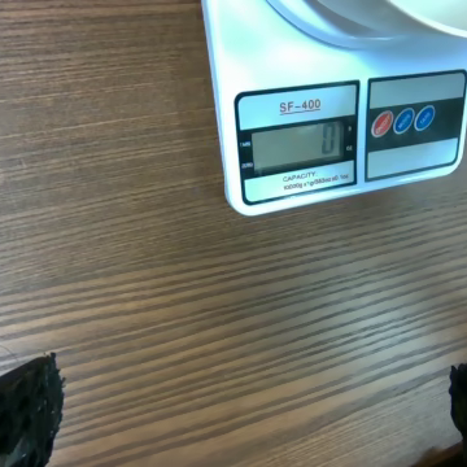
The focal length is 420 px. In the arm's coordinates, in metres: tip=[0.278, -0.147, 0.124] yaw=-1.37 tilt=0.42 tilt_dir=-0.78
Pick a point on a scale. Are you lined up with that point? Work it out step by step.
Scale: at (341, 96)
Where the gripper would land: (173, 242)
Offset right in the image ≈ 0.084 m
Offset up in the image ≈ 0.076 m
Image right, in the arm's axes = (cos(yaw), sin(yaw)) = (cos(-1.37), sin(-1.37)) = (0.199, -0.980)
Image up, in the arm's axes = (-sin(yaw), cos(yaw)) = (0.980, 0.199)
Move = offset right × image right + offset up × image up = 0.084 × (0.199, -0.980) + 0.076 × (0.980, 0.199) = (0.091, -0.067) m
Target = tip + move = (0.278, -0.147) + (0.091, -0.067) = (0.369, -0.214) m
Distance to move = √(0.091² + (-0.067)²) = 0.113 m
Lined up (within 0.02 m)? 0.113 ≥ 0.02, so no
